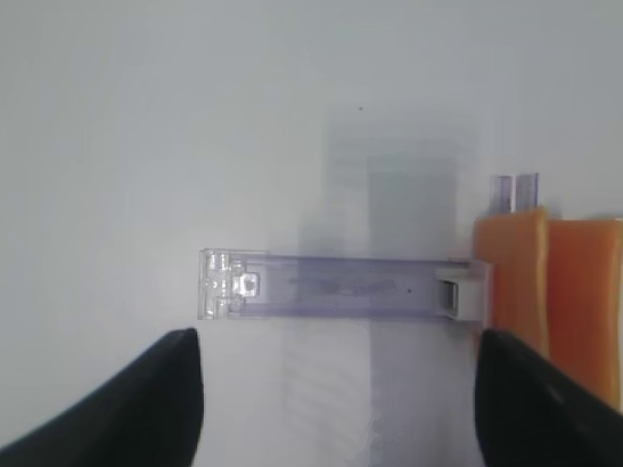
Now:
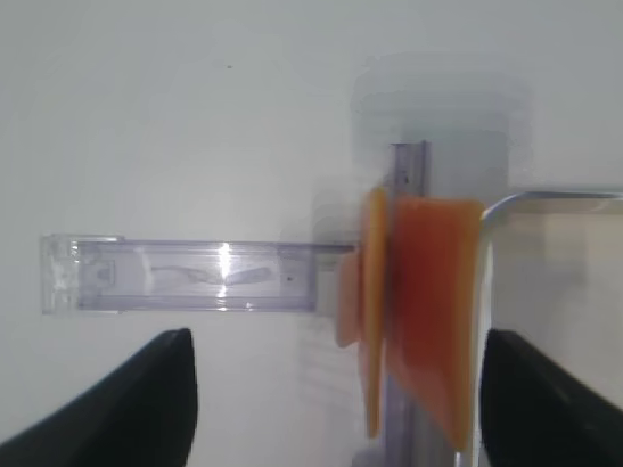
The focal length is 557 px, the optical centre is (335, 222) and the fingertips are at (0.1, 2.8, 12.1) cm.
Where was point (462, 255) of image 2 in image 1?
[613, 264]
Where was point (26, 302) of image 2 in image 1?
[182, 309]
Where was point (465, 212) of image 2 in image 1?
[612, 230]
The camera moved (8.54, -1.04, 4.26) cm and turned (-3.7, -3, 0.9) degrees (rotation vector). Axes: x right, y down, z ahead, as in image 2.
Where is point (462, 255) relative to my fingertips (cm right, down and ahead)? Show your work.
In image 1: (613, 264)
Lens distortion: small
Corrected for the turn = (613, 264) rotated by (3.7, 3, -0.9) degrees = (650, 224)
Shift in x = 650 - 462 = 188 px
Pixels from centre = 650 - 335 = 315 px
Depth = (focal length * move right - pixels from centre * move ahead) / shift = (557 * 8.54 - 315 * 4.26) / 188 = (4756.78 - 1341.9) / 188 = 3414.88 / 188 = 18.2 cm
Right of the camera = (x - centre x) * depth / focal length = (462 - 335) * 18.2 / 557 = 4.1 cm
Down from the camera = (y - centre y) * depth / focal length = (255 - 222) * 18.2 / 557 = 1.1 cm
Offset = (right, down, depth) - fingertips = (4.1, 1.1, 18.2) - (0.1, 2.8, 12.1) = (4.0, -1.7, 6.1) cm
Between the fingers? no
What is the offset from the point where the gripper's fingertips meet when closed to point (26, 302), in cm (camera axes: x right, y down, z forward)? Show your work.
In image 1: (182, 309)
Lens distortion: small
Corrected for the turn = (182, 309) rotated by (3.7, 3, -0.9) degrees = (215, 274)
Shift in x = 215 - 26 = 189 px
Pixels from centre = 215 - 335 = -120 px
Depth = (focal length * move right - pixels from centre * move ahead) / shift = (557 * 8.54 - (-120) * 4.26) / 189 = (4756.78 - (-511.2)) / 189 = 5267.98 / 189 = 27.9 cm
Right of the camera ~ -15.3 cm
Down from the camera ~ 4.0 cm
Offset = (right, down, depth) - fingertips = (-15.3, 4.0, 27.9) - (0.1, 2.8, 12.1) = (-15.4, 1.2, 15.8) cm
Between the fingers? no
